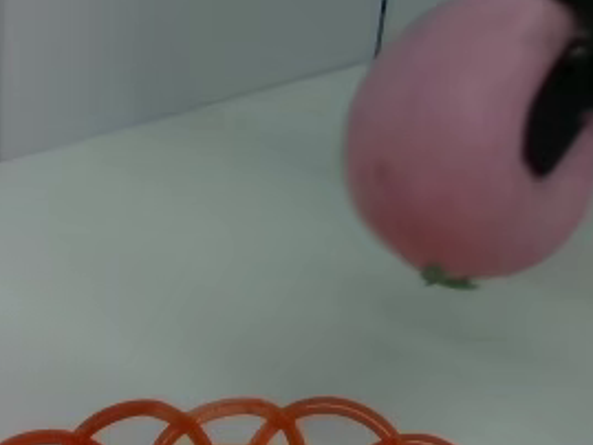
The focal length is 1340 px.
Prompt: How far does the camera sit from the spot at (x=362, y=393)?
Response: about 17.6 in

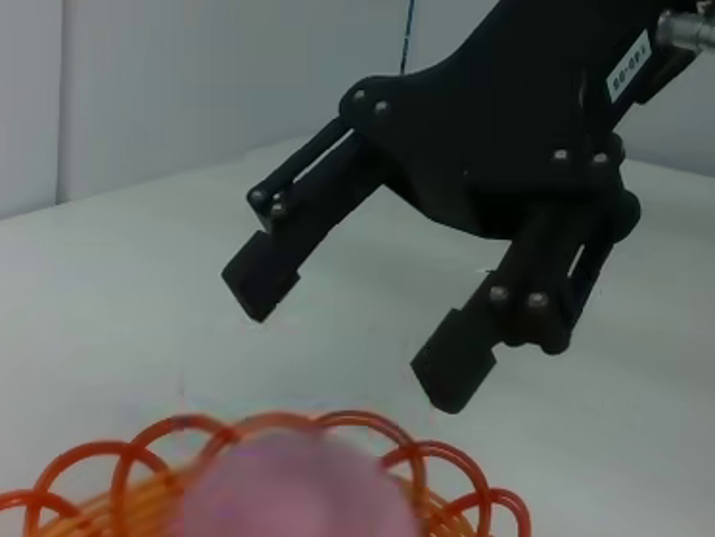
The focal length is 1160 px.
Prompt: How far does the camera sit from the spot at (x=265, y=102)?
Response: about 30.0 in

